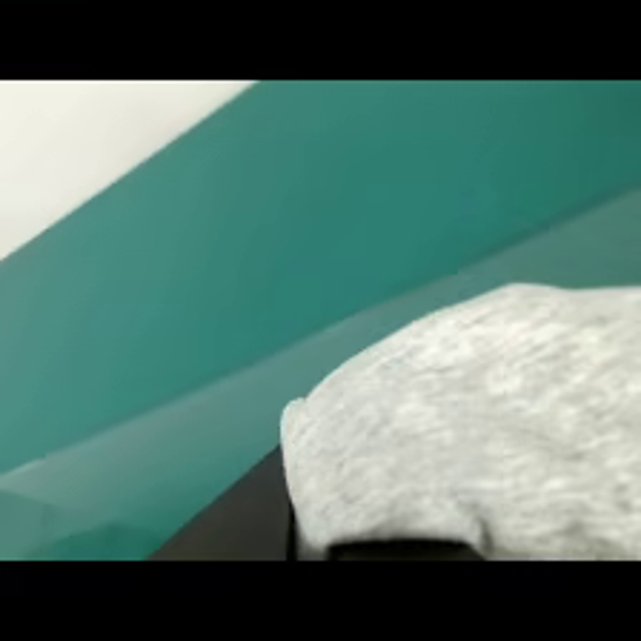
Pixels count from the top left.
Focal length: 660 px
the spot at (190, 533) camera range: 4 in
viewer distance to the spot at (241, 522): 5 in
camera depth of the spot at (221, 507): 5 in
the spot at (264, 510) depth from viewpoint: 5 in
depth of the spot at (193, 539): 4 in
